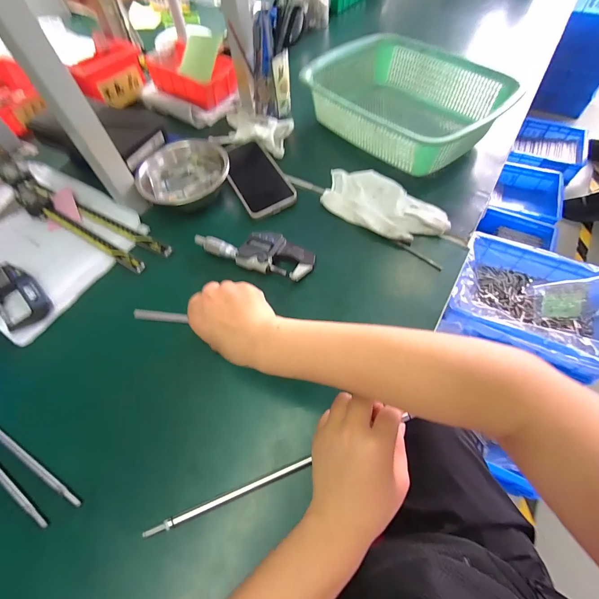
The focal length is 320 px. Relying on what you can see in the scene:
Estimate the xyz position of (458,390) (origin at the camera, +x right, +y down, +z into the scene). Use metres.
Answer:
(0.100, 0.057, 0.201)

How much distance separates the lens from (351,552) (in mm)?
233

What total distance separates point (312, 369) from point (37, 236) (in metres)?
0.458

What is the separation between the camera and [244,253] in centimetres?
39.8

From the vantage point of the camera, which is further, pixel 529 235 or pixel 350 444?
pixel 529 235

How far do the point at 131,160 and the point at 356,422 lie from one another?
46.7 cm

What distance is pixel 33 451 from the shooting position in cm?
31.4

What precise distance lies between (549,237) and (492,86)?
907 mm

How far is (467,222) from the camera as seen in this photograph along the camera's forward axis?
16.90 inches

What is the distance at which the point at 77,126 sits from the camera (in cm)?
35.7

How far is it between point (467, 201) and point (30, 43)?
1.716 feet

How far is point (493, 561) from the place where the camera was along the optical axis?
34.4 cm

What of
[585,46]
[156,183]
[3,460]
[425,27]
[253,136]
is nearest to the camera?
[3,460]

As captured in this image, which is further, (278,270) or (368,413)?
(278,270)

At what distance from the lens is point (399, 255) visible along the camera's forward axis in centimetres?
40.7

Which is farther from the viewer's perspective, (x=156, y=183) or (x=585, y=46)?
(x=585, y=46)

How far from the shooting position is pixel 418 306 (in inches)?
14.57

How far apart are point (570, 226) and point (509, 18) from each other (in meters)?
0.734

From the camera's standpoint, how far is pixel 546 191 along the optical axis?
50.51 inches

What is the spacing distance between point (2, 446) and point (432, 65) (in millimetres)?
763

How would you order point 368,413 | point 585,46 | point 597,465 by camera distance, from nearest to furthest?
point 597,465
point 368,413
point 585,46

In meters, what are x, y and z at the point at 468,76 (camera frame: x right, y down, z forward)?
(0.259, -0.343, 0.491)

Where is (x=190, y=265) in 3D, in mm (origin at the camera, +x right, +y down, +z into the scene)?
(-144, -45, 423)
